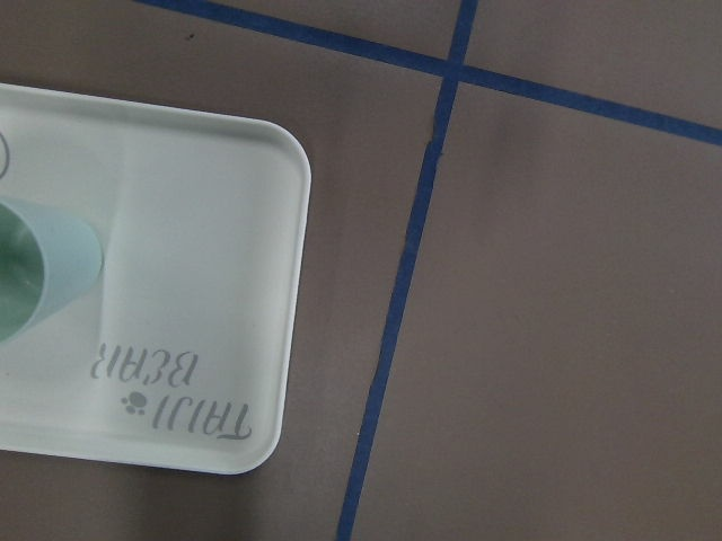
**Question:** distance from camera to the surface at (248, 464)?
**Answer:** Somewhere near 33.4 centimetres.

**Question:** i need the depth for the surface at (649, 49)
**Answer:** The camera is 32.7 centimetres from the surface at (649, 49).

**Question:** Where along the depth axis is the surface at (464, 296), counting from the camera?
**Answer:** Maybe 33.9 centimetres.

